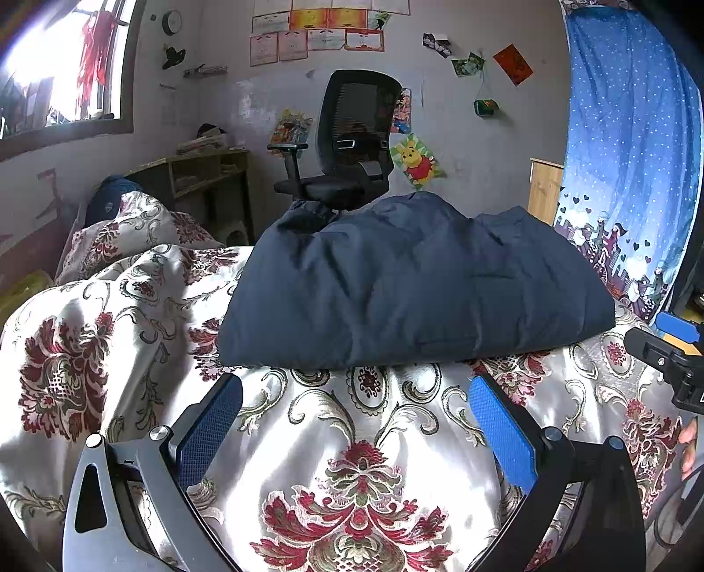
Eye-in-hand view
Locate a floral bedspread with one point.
(361, 440)
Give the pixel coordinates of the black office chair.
(352, 141)
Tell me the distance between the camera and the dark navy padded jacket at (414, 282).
I'd say 10in.
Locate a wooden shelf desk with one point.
(207, 176)
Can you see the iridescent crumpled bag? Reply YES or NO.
NO
